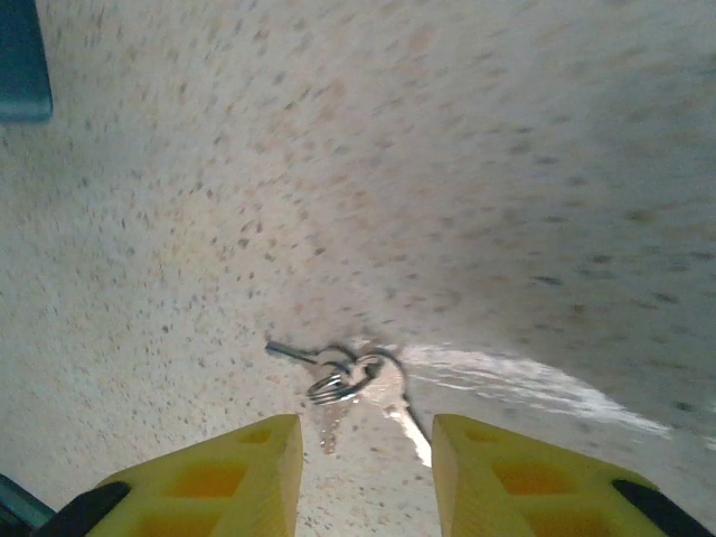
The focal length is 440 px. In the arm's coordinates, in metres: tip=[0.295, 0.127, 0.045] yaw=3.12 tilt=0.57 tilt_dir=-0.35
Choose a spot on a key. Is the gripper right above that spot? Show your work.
Key: at (386, 391)
Going straight down, the gripper lands at: (433, 364)
Offset right in the image ≈ -0.015 m
Offset up in the image ≈ -0.013 m
Image right, in the arm's axes = (cos(yaw), sin(yaw)) = (cos(3.12), sin(3.12)) = (-1.000, 0.022)
Image up, in the arm's axes = (-sin(yaw), cos(yaw)) = (-0.022, -1.000)
Move = offset right × image right + offset up × image up = -0.015 × (-1.000, 0.022) + (-0.013) × (-0.022, -1.000) = (0.015, 0.013) m
New position = tip + move = (0.295, 0.127) + (0.015, 0.013) = (0.310, 0.140) m
Length of the move = √(0.015² + 0.013²) = 0.01985 m
Lined up (within 0.02 m)? 0.01985 < 0.02, so yes
